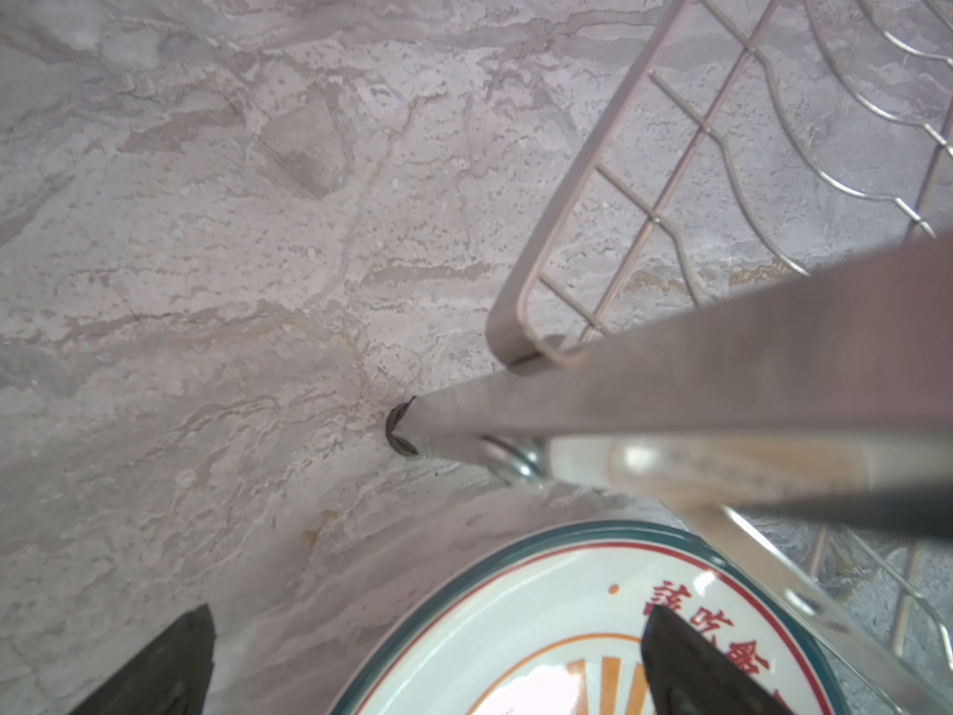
How far left/right, up/down and in/out from the fingertips is the cream plate at (500, 688) (inches)?
Answer: Right 0.9 inches, down 2.1 inches, forward 0.7 inches
Q: lateral offset of the dish rack at (812, 126) from the end effector's fingertips. In inches, please.
Answer: Right 7.4 inches
How far should I advance the hand so its fingertips are level with the dish rack at (812, 126) (inches)?
Answer: 7.2 inches
How much up-down offset separates the dish rack at (812, 126) from the TCP's approach line in the tool frame (inches)?
Answer: Up 3.7 inches
